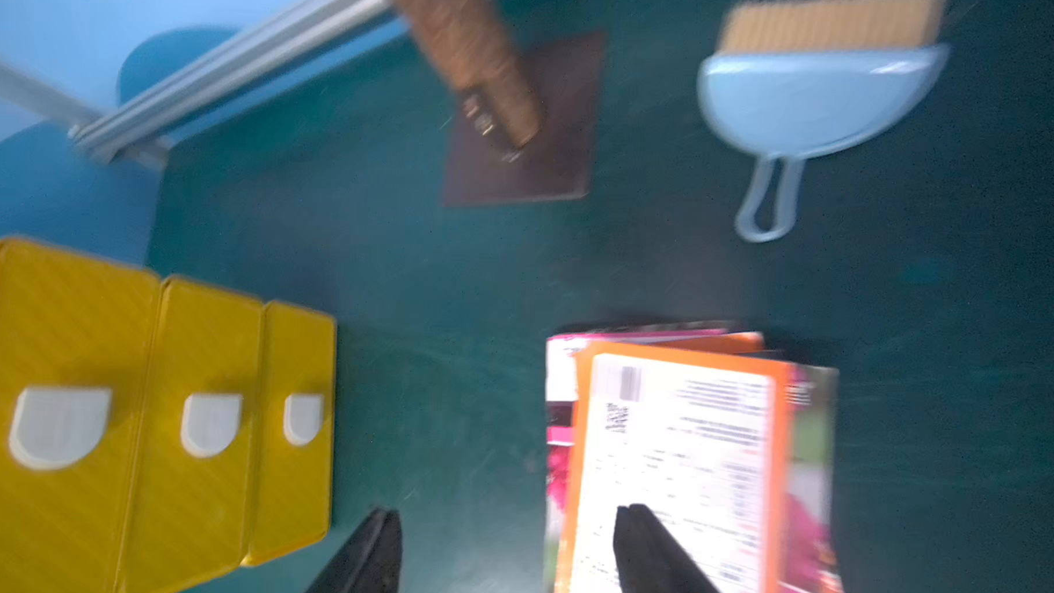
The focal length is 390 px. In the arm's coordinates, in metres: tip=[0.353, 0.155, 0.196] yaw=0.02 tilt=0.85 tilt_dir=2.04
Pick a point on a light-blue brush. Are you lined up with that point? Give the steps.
Light-blue brush: at (813, 98)
Where the gripper would land if lowered vertically: (622, 483)
Gap right in the image: about 0.130 m
Gap up in the image: about 0.217 m
Image right, in the arm's axes = (cos(yaw), sin(yaw)) = (cos(0.02), sin(0.02)) = (1.000, 0.020)
Image up, in the arm's axes = (-sin(yaw), cos(yaw)) = (-0.020, 1.000)
Move = gap right * image right + gap up * image up = 0.130 * (1.000, 0.020) + 0.217 * (-0.020, 1.000) = (0.126, 0.220) m
Goal = tip + move = (0.353, 0.155) + (0.126, 0.220) = (0.479, 0.375) m
Distance to move = sqrt(0.126^2 + 0.220^2) = 0.254 m
Lined up (within 0.02 m)? 0.254 >= 0.02, so no
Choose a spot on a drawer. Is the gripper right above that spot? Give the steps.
Drawer: at (55, 425)
Where the gripper would land if lowered vertically: (622, 483)
Gap right in the image: about -0.244 m
Gap up in the image: about 0.026 m
Image right, in the arm's axes = (cos(yaw), sin(yaw)) = (cos(0.02), sin(0.02)) = (1.000, 0.020)
Image up, in the arm's axes = (-sin(yaw), cos(yaw)) = (-0.020, 1.000)
Move = gap right * image right + gap up * image up = -0.244 * (1.000, 0.020) + 0.026 * (-0.020, 1.000) = (-0.245, 0.021) m
Goal = tip + move = (0.353, 0.155) + (-0.245, 0.021) = (0.108, 0.176) m
Distance to move = sqrt((-0.245)^2 + 0.021^2) = 0.246 m
Lined up (within 0.02 m)? 0.246 >= 0.02, so no
